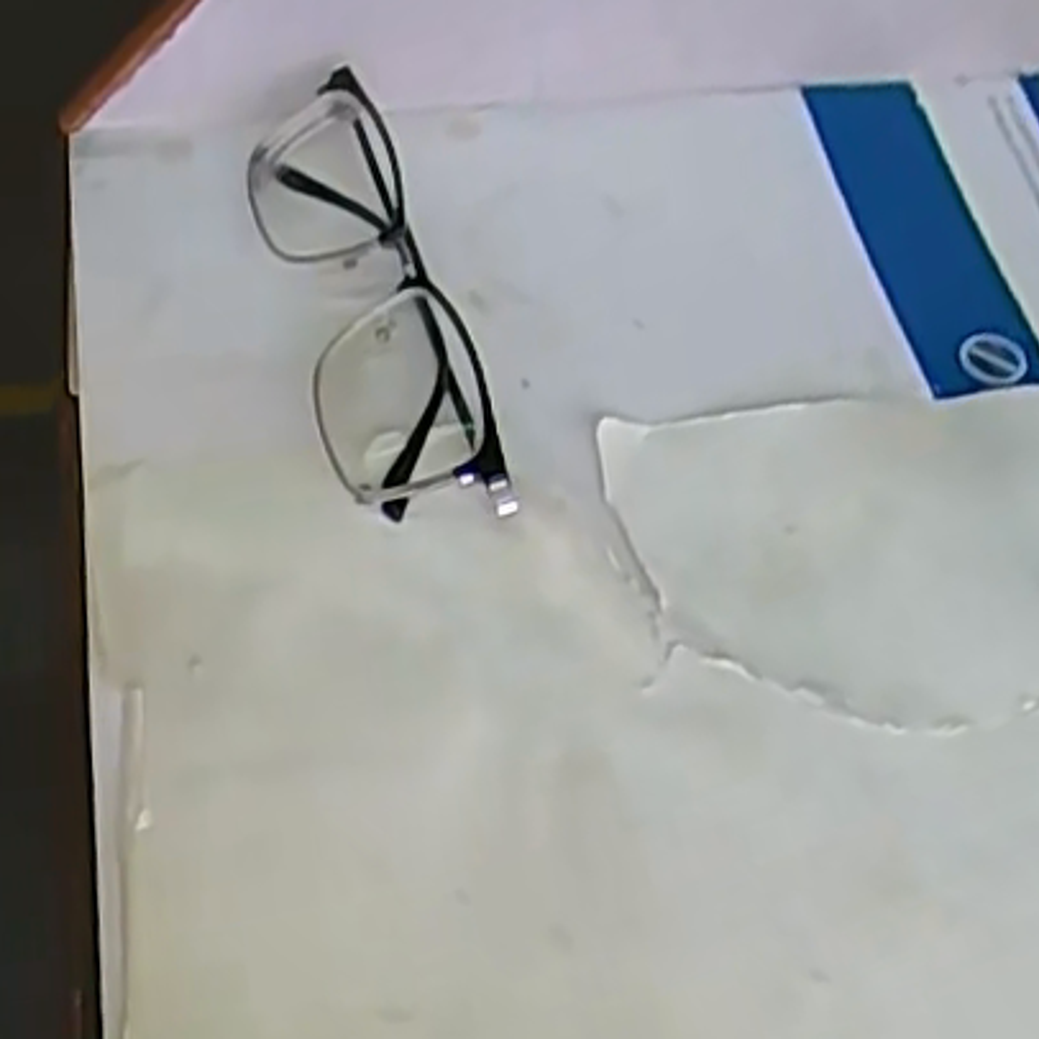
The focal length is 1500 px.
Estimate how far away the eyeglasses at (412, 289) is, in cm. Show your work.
Edges: (337, 66), (468, 486)
Real size ~ 11.3 cm
Apparent size = sqrt((468 - 337)**2 + (486 - 66)**2) = 440 px
Distance from the camera = focal length * real size / apparent size = 1500 * 11.3 / 440 = 38.5 cm
